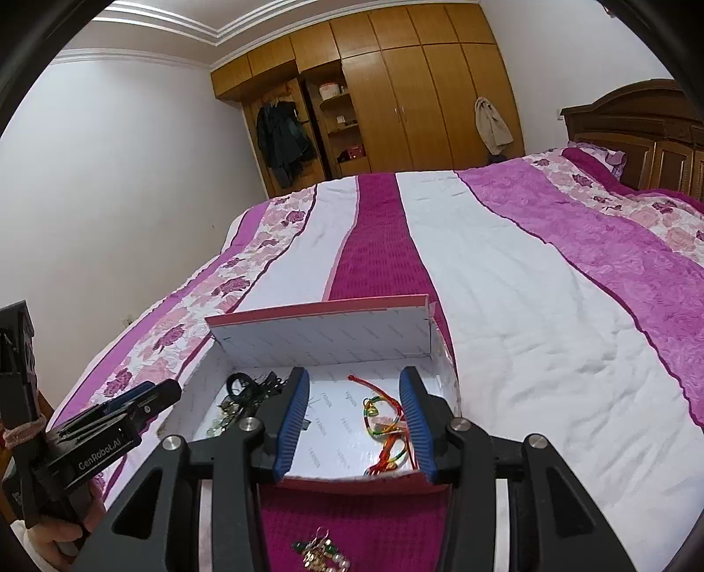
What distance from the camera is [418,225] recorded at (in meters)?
0.725

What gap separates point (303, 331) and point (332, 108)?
119.77 inches

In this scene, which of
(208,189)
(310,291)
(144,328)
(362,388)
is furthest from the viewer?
(208,189)

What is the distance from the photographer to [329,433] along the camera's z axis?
23.2 cm

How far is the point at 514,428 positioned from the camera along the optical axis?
18.0cm

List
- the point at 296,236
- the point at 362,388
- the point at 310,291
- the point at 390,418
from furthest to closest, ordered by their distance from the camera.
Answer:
the point at 296,236 → the point at 310,291 → the point at 362,388 → the point at 390,418

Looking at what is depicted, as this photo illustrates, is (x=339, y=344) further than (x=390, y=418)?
Yes

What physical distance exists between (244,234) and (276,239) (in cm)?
26.2

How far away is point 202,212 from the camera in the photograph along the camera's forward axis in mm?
2025

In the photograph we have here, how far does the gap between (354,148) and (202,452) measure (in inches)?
114.34

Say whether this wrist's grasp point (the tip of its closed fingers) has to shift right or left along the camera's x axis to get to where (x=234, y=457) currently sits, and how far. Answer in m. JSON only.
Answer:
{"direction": "left", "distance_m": 0.033}

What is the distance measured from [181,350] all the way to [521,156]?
9.640 ft

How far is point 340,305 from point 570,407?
248 mm

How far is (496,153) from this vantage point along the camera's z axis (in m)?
1.958

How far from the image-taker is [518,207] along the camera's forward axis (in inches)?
28.12

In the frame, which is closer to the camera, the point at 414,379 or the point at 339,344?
the point at 414,379

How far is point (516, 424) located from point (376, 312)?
0.560ft

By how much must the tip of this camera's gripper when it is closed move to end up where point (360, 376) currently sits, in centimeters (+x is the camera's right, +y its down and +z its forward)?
(0.8, 4.1, 16.1)

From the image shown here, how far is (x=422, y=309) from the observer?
9.96 inches

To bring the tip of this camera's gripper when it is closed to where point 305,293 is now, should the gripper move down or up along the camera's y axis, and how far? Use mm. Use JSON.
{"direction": "up", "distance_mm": 60}

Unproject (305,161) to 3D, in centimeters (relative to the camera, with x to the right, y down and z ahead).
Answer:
(-52.3, -161.3, 268.8)

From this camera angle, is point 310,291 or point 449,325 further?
point 310,291

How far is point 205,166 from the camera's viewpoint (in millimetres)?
2026

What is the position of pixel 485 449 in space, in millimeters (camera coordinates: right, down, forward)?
(38, 41, 63)

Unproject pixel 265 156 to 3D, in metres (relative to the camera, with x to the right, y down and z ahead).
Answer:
(-1.019, -1.755, 2.709)

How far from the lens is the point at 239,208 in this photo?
8.370 feet

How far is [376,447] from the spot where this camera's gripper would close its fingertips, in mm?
118
